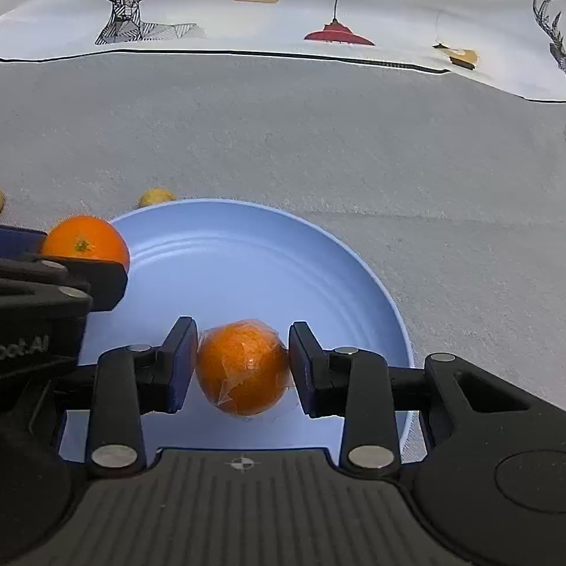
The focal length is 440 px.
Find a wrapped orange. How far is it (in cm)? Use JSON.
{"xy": [244, 368], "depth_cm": 13.4}
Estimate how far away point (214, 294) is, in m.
0.241
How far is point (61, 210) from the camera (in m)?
0.287
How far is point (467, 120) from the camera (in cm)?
37.3
